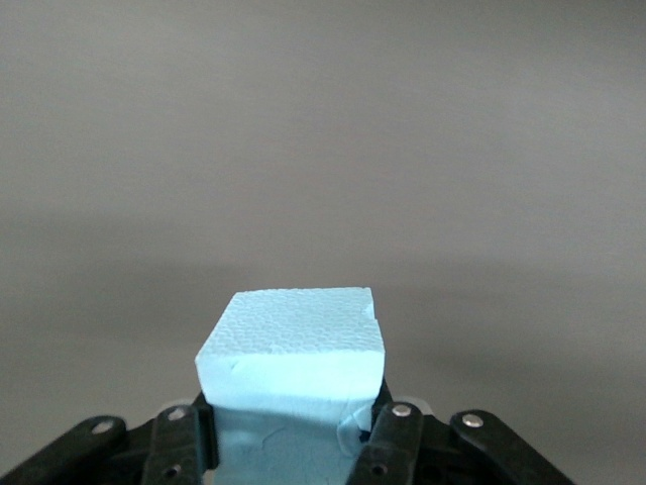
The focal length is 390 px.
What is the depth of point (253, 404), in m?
0.122
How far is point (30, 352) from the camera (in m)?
0.379
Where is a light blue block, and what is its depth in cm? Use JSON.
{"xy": [290, 361], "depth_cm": 11.8}
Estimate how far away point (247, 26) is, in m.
0.316
